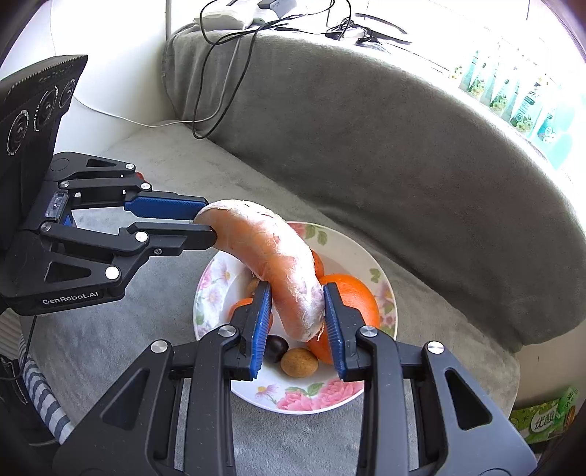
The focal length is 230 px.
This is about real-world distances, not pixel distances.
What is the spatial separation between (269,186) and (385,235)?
16.5 centimetres

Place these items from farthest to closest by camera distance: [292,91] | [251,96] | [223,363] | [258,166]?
[258,166], [251,96], [292,91], [223,363]

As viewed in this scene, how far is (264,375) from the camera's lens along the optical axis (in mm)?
156

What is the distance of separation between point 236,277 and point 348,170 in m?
0.169

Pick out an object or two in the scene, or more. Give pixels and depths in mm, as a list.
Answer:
- grey cushioned seat [146, 329]: 172 mm
- flowered plate [304, 399]: 139 mm
- dark round fruit [276, 348]: 165 mm

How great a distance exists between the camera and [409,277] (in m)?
0.244

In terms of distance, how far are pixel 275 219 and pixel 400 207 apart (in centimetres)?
16.9

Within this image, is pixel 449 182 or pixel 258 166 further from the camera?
pixel 258 166

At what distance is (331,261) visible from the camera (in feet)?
0.745

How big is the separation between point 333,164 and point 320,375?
224 millimetres

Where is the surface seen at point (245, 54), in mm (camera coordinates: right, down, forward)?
(-62, -227, 220)

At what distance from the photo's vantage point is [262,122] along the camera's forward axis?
284 millimetres

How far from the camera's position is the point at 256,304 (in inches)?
3.80

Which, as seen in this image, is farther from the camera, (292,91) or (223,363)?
(292,91)

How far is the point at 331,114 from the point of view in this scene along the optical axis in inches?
8.51

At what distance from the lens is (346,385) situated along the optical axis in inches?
5.84

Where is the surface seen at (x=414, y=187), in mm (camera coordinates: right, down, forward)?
(124, -45, 206)

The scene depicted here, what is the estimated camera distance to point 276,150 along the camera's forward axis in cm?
30.3
